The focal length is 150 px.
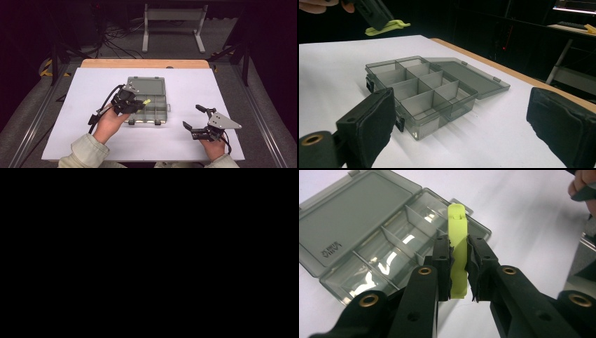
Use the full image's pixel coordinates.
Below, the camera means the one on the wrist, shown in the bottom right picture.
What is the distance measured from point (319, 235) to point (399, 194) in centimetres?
14.0

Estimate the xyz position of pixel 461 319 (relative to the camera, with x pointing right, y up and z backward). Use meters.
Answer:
(0.020, -0.093, -0.212)

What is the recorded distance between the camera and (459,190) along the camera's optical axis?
302 mm

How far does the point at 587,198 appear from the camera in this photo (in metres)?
0.16

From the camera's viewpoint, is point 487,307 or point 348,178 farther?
point 348,178

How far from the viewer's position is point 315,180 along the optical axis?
0.27m

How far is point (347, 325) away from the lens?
46 millimetres

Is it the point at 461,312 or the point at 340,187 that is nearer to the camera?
the point at 461,312

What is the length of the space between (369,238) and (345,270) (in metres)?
0.06

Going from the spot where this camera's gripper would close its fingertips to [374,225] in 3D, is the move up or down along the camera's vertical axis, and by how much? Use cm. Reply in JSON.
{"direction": "up", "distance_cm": 5.2}

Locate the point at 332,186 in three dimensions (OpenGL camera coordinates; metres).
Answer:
(-0.200, 0.117, -0.262)

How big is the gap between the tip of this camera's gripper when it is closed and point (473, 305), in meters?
0.13

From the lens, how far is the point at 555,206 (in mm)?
320

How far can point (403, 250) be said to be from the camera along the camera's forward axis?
227 mm

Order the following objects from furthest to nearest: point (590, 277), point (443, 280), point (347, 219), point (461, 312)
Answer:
point (590, 277)
point (347, 219)
point (461, 312)
point (443, 280)

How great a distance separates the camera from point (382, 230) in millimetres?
214

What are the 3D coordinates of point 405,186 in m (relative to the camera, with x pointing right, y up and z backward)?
(-0.074, 0.120, -0.269)

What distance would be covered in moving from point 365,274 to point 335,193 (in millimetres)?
160

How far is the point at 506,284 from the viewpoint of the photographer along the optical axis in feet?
0.19

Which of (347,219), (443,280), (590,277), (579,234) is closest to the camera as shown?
(443,280)

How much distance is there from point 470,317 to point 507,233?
163 millimetres

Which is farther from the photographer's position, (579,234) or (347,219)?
(579,234)

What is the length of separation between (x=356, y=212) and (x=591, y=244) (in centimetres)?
148.0

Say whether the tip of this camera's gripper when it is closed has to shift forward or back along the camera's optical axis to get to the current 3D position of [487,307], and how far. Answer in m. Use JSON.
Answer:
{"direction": "forward", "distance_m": 0.110}

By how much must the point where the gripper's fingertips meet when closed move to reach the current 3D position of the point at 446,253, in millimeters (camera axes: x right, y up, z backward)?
(-11, 7, 37)

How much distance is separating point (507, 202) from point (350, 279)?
0.31 meters

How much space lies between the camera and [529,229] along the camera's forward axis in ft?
0.94
